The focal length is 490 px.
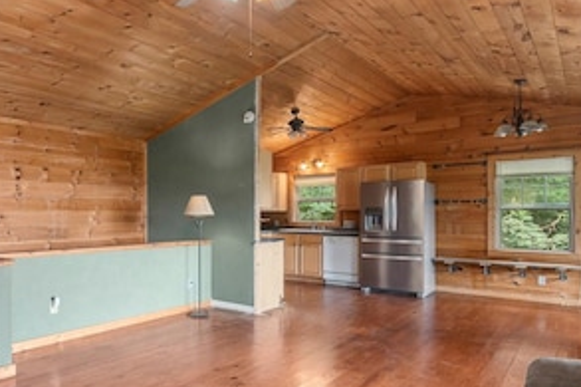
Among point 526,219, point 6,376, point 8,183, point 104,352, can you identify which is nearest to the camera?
point 6,376

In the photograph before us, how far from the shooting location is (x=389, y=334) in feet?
17.5

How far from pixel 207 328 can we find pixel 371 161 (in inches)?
184

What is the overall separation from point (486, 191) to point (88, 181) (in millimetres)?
5687

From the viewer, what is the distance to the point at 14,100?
15.4ft

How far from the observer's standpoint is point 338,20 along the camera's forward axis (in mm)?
4860

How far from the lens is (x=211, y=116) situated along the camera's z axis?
20.7 feet

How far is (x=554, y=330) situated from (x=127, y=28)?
208 inches

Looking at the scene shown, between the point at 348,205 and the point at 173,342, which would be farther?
the point at 348,205

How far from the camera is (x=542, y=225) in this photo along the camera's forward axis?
7841 mm

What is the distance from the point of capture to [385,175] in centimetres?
820

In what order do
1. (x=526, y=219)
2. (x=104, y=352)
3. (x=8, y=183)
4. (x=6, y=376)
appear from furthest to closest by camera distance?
1. (x=526, y=219)
2. (x=8, y=183)
3. (x=104, y=352)
4. (x=6, y=376)

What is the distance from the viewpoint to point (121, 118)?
5.97 metres

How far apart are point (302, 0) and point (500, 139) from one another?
463 centimetres

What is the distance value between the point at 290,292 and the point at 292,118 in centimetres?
267

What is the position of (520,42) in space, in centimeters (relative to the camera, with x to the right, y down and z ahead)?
(184, -128, 497)

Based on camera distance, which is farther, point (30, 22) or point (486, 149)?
point (486, 149)

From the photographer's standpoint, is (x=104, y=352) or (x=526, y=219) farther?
(x=526, y=219)

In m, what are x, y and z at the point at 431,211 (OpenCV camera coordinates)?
(1.94, 0.30, 8.22)

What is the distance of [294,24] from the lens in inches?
194

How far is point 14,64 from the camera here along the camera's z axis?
4116 mm

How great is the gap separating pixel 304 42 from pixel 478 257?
4431 millimetres

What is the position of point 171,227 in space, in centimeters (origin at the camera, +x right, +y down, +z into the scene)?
(-169, 47, 661)
